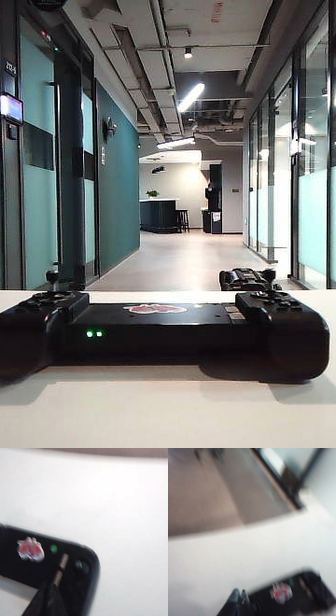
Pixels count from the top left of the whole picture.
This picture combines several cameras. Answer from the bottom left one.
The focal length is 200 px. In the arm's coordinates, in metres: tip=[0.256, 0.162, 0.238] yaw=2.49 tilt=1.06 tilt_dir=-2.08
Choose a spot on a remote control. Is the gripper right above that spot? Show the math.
Remote control: at (12, 563)
Where the gripper would land: (101, 614)
Gap right in the image ≈ -0.133 m
Gap up in the image ≈ 0.069 m
Image right, in the arm's axes = (cos(yaw), sin(yaw)) = (cos(2.49), sin(2.49)) = (-0.795, 0.606)
Image up, in the arm's axes = (-sin(yaw), cos(yaw)) = (-0.606, -0.795)
Move = gap right * image right + gap up * image up = -0.133 * (-0.795, 0.606) + 0.069 * (-0.606, -0.795) = (0.064, -0.135) m
Goal = tip + move = (0.256, 0.162) + (0.064, -0.135) = (0.320, 0.027) m
Distance to move = sqrt(0.064^2 + (-0.135)^2) = 0.149 m
Lined up (within 0.02 m)? 0.149 >= 0.02, so no
